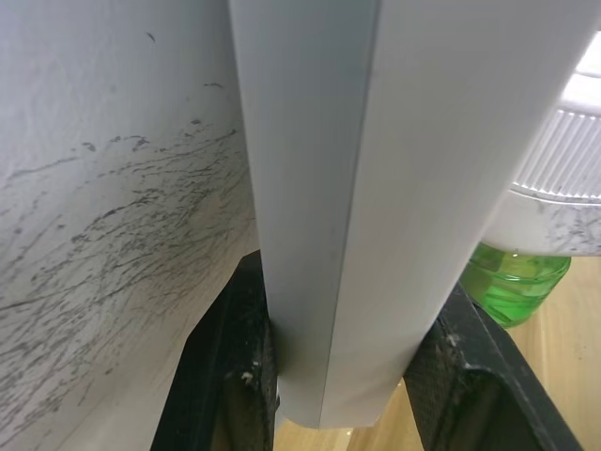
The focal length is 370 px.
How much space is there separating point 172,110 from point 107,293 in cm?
3.9

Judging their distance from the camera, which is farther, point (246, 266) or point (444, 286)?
point (246, 266)

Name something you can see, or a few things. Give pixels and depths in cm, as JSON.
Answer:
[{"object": "strip", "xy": [319, 187], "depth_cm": 4.7}]

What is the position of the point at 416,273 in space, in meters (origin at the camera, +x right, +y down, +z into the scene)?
(0.017, 0.007, 0.054)

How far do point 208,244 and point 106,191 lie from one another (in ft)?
0.114

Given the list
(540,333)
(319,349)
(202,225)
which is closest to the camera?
(319,349)

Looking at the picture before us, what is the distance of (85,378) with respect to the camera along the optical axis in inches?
3.18

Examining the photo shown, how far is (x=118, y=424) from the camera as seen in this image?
0.099 metres

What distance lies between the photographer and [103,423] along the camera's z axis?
0.306 feet

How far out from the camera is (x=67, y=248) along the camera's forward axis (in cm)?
6.3

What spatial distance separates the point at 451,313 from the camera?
0.212 ft

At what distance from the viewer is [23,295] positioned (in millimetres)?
61

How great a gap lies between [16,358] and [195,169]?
0.048m

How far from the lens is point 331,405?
83mm

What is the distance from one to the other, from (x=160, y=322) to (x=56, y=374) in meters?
0.024

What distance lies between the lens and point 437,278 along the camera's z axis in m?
0.055

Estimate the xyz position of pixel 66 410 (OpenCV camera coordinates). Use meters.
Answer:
(-0.051, 0.041, 0.081)

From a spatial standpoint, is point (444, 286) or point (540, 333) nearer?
point (444, 286)
